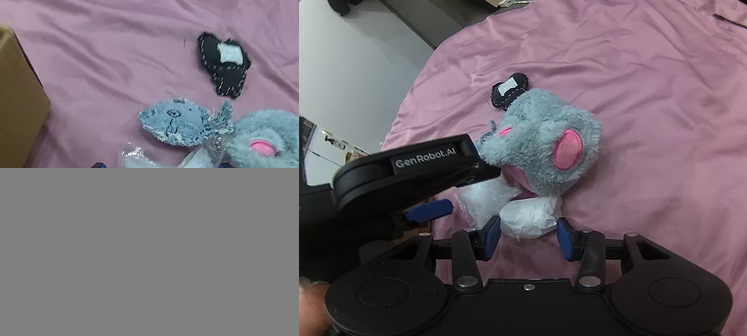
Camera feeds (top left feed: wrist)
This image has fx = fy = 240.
Question: The denim fish at pixel (182, 125) length, in centimetres? Digits only.
Answer: 6.4

Question: Depth reading at the denim fish at pixel (182, 125), in centimetres? Digits only.
Answer: 16.6

